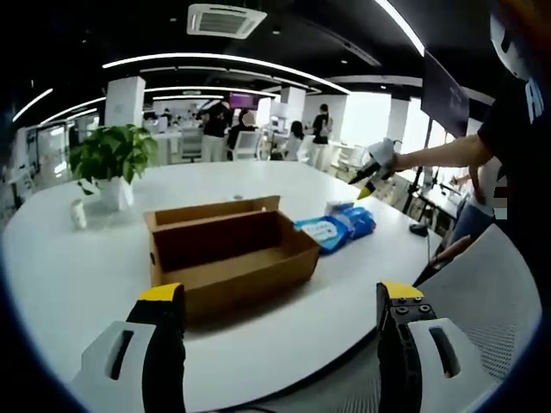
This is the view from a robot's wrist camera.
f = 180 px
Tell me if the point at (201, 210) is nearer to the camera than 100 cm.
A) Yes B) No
A
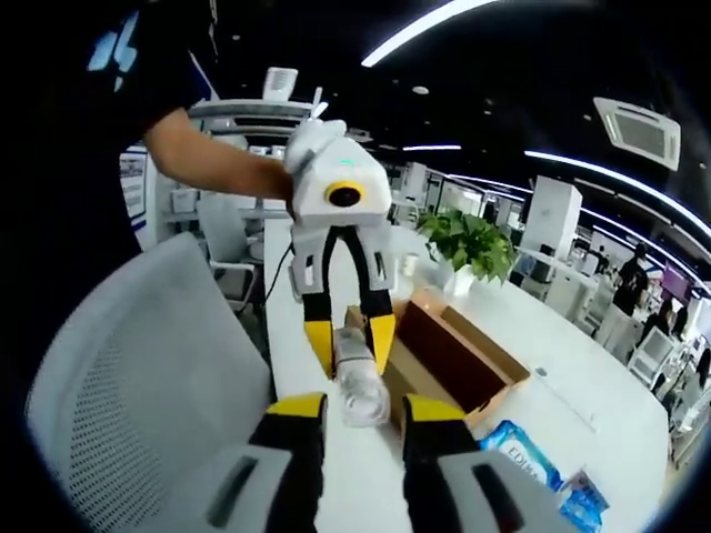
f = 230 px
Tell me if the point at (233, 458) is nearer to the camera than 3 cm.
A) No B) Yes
A
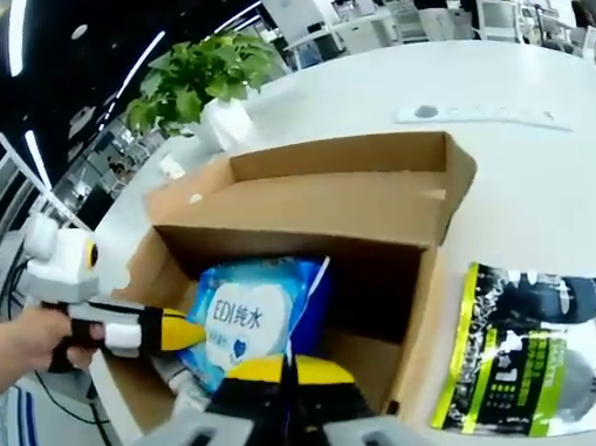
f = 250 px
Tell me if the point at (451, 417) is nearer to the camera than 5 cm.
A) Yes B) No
B
